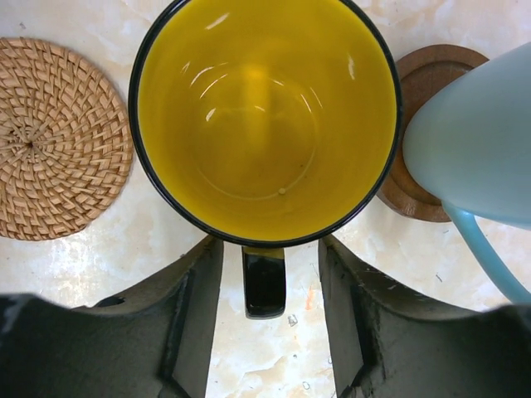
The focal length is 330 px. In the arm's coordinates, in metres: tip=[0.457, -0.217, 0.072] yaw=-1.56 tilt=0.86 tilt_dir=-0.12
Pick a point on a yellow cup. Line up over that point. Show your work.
Yellow cup: pixel (264, 103)
Spot straight below the gripper: (271, 241)
Gap right in the picture ≈ -0.001 m
Gap up in the picture ≈ 0.069 m
Picture right, in the arm's axes = (cos(yaw), sin(yaw)) = (cos(-1.56), sin(-1.56)) = (0.011, -1.000)
Picture up, in the arm's axes = (-sin(yaw), cos(yaw)) = (1.000, 0.011)
Move = gap right · picture right + gap up · picture up = -0.001 · (0.011, -1.000) + 0.069 · (1.000, 0.011) = (0.069, 0.002) m
Goal = tip + move = (0.457, -0.217) + (0.069, 0.002) = (0.526, -0.215) m
Distance to move = √(0.069² + 0.002²) = 0.069 m
Lined up to begin with (within 0.02 m)? 0.069 ≥ 0.02, so no
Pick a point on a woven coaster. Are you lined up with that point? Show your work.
Woven coaster: pixel (67, 144)
Spot straight below the gripper: (271, 241)
Gap right in the picture ≈ -0.106 m
Gap up in the picture ≈ 0.049 m
Picture right, in the arm's axes = (cos(yaw), sin(yaw)) = (cos(-1.56), sin(-1.56)) = (0.011, -1.000)
Picture up, in the arm's axes = (-sin(yaw), cos(yaw)) = (1.000, 0.011)
Move = gap right · picture right + gap up · picture up = -0.106 · (0.011, -1.000) + 0.049 · (1.000, 0.011) = (0.048, 0.107) m
Goal = tip + move = (0.457, -0.217) + (0.048, 0.107) = (0.505, -0.110) m
Distance to move = √(0.048² + 0.107²) = 0.117 m
Lined up (within 0.02 m)? 0.117 ≥ 0.02, so no
